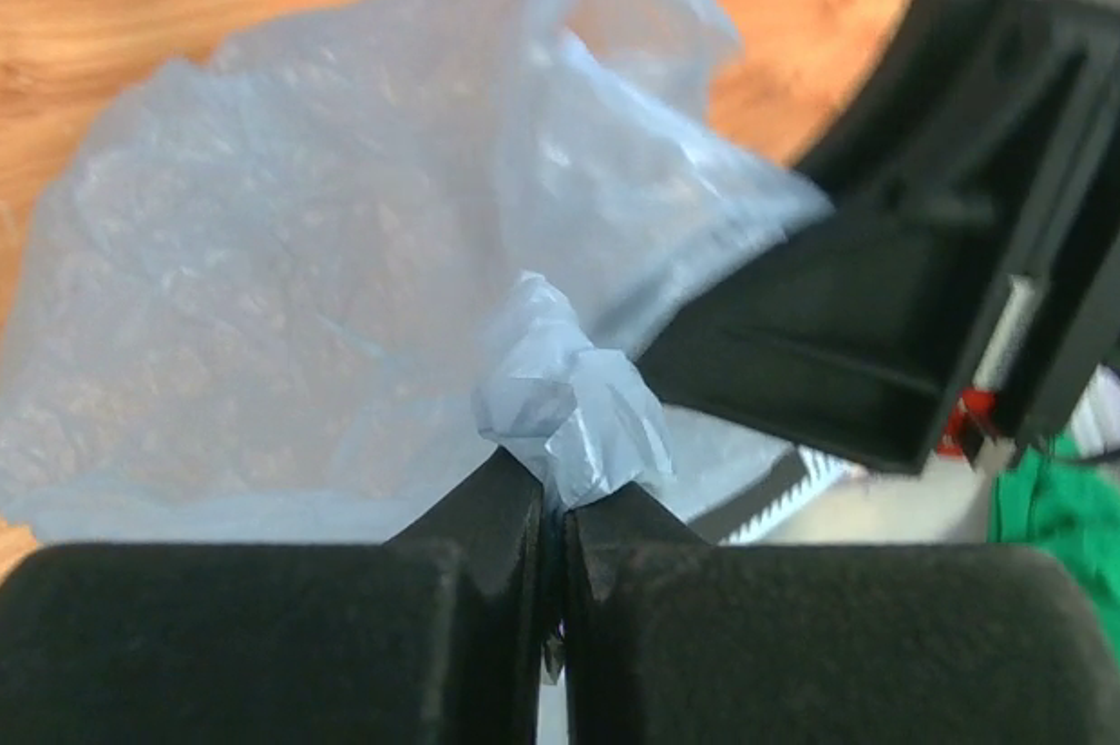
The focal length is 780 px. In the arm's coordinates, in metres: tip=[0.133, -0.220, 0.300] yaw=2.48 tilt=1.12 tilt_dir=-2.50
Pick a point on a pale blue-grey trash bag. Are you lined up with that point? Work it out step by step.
Pale blue-grey trash bag: at (417, 143)
Where the gripper would land, going straight down: (326, 434)
Offset right in the picture ~ 0.024 m
Offset up in the picture ~ 0.122 m
Picture right, in the arm's axes = (cos(yaw), sin(yaw)) = (cos(2.48), sin(2.48)) = (-0.789, 0.614)
Picture up, in the arm's axes = (-sin(yaw), cos(yaw)) = (-0.614, -0.789)
Move = offset right * picture right + offset up * picture up = 0.024 * (-0.789, 0.614) + 0.122 * (-0.614, -0.789) = (-0.094, -0.082) m
Goal = tip + move = (0.133, -0.220) + (-0.094, -0.082) = (0.039, -0.302) m
Length of the move = sqrt((-0.094)**2 + (-0.082)**2) = 0.125 m
Lined up (within 0.02 m)? 0.125 >= 0.02, so no
